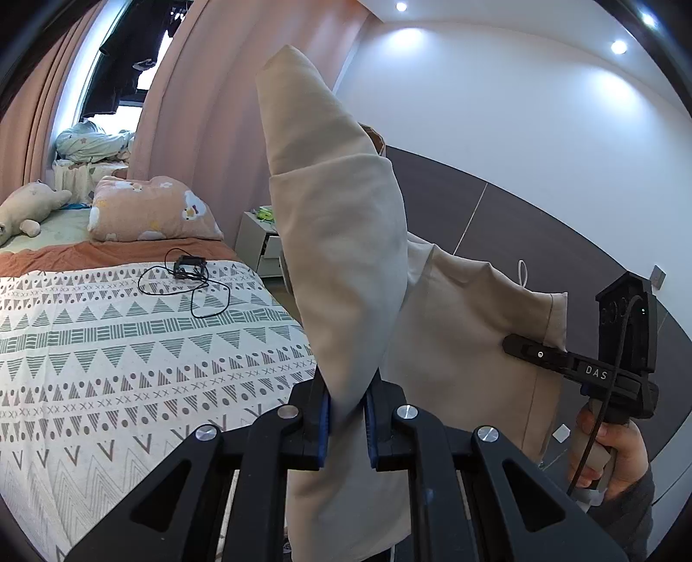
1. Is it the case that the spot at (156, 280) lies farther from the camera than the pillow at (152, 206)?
nope
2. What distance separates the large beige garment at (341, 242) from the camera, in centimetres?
about 9.1 centimetres
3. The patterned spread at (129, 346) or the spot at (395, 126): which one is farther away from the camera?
the spot at (395, 126)
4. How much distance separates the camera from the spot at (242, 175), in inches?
about 58.7 inches
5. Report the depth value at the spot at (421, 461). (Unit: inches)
about 2.1 inches
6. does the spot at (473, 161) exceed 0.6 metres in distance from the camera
yep
